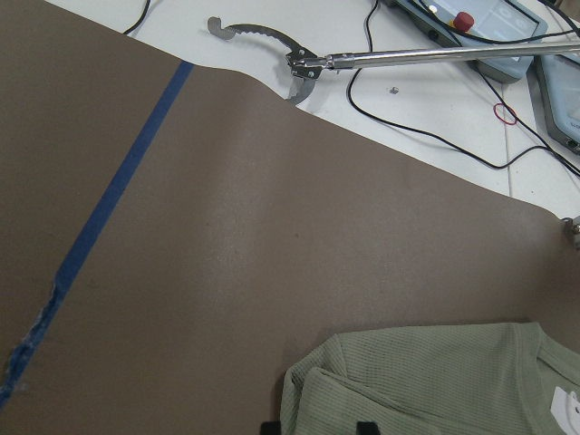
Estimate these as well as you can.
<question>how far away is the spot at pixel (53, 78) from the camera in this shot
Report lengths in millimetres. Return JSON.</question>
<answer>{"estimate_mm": 286}</answer>
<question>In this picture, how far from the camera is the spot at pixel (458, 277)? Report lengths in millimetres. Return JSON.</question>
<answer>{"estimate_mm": 317}</answer>
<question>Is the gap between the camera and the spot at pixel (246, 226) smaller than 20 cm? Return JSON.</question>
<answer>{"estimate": false}</answer>
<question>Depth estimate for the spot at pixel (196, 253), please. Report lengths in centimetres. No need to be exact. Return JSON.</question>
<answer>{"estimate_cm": 26}</answer>
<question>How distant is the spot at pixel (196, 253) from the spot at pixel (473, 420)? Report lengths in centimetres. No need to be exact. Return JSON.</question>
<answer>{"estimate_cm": 20}</answer>
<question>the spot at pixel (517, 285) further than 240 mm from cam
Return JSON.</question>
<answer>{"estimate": true}</answer>
